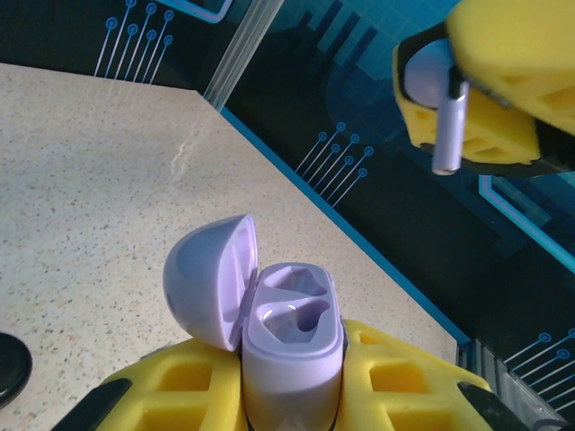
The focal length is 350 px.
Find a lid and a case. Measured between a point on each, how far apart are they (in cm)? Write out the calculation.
Lid: pixel (210, 268), depth ≈ 6.4 cm
Case: pixel (282, 312), depth ≈ 7.5 cm
Gap across the image ≈ 1.7 cm
Depth gap = 7.5 − 6.4 = 1.1 cm
Straight-line distance = √(gap across the image² + depth gap²) = √(1.7² + 1.1²) = 2.0 cm
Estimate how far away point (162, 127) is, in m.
0.553
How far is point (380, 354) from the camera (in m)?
0.070
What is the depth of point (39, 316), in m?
0.251
